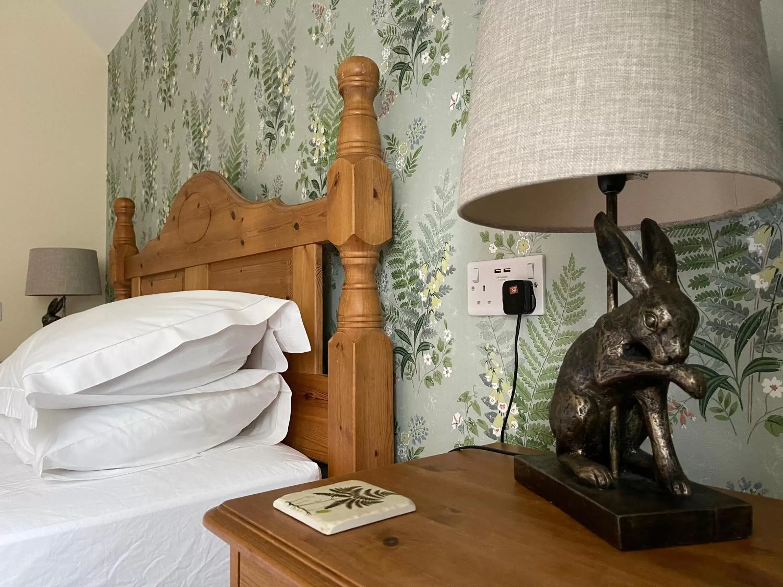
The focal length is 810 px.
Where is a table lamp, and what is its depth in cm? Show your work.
Position in the image: (62, 276)
Edge pixels: (25, 289), (97, 265)
Size in the image = sqrt((97 - 25)^2 + (289 - 265)^2) = 76 px
Real size: about 28.0 cm
Distance = focal length * real size / size in the image = 810 * 28.0 / 76 = 298.4 cm
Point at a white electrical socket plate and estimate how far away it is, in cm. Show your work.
Position in the image: (494, 280)
Edge pixels: (467, 294), (543, 271)
Size in the image = sqrt((543 - 467)^2 + (294 - 271)^2) = 79 px
Real size: about 13.5 cm
Distance = focal length * real size / size in the image = 810 * 13.5 / 79 = 138.4 cm
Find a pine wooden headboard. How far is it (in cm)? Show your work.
Position in the image: (294, 273)
Edge pixels: (216, 173), (369, 467)
Size in the image = sqrt((369 - 216)^2 + (467 - 173)^2) = 331 px
Real size: about 66.8 cm
Distance = focal length * real size / size in the image = 810 * 66.8 / 331 = 163.5 cm
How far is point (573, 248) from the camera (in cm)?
127.7
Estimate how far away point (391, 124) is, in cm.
160.8
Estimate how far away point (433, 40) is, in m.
1.499
